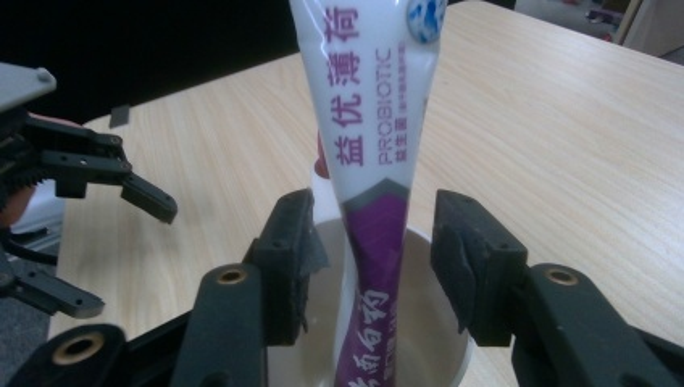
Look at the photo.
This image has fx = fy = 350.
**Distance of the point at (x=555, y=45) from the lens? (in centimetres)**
Looking through the camera, the point at (x=555, y=45) is about 41.0 cm away.

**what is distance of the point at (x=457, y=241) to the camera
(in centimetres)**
The estimated depth of the point at (x=457, y=241) from the camera is 8.2 cm.

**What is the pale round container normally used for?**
Holding drinks or small items

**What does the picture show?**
Black gripper jaws are on either side of a white and purple tube standing in a cup on a wooden table.

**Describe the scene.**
A white and purple tube with Chinese lettering stands in a pale cup on a light wood-grain table, between the two black jaws of a gripper. Another black gripper is visible at the left. The background beyond the table is mostly dark at the upper left.

